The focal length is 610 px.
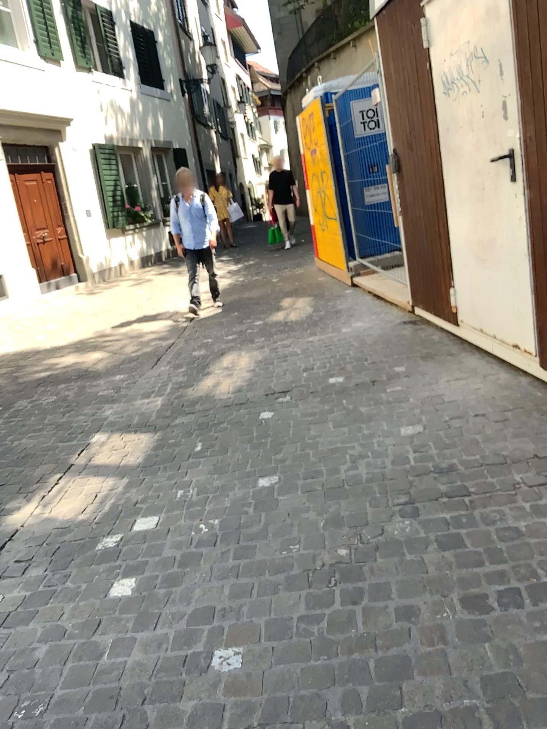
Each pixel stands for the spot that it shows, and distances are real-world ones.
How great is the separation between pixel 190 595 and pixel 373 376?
2202 mm

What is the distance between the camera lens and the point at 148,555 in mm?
2447

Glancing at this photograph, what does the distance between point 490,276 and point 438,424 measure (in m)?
1.00

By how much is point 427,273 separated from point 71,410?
2.83 metres

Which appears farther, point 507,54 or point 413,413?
point 413,413

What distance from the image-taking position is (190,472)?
3125mm

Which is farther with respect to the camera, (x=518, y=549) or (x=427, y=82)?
(x=427, y=82)

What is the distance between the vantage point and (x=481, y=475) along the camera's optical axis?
2.56 metres

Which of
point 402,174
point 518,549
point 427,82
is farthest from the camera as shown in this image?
point 402,174

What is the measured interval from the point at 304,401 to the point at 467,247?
138 cm

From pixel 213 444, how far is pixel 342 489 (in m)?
1.00

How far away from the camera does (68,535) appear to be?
272cm

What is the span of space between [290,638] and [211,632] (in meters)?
0.27

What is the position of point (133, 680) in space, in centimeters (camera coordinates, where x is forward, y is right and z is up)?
(182, -42, -95)

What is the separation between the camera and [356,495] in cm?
259

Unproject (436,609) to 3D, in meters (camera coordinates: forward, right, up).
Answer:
(1.87, 0.49, -0.76)

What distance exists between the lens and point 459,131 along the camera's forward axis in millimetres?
3521

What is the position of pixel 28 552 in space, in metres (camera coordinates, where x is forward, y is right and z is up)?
(2.65, -1.07, -0.82)

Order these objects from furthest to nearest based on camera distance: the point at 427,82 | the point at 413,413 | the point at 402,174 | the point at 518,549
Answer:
1. the point at 402,174
2. the point at 427,82
3. the point at 413,413
4. the point at 518,549

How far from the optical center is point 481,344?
12.8 ft

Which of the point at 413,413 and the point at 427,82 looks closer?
the point at 413,413

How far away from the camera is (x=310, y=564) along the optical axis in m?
2.20

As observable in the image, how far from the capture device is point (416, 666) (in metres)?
1.68
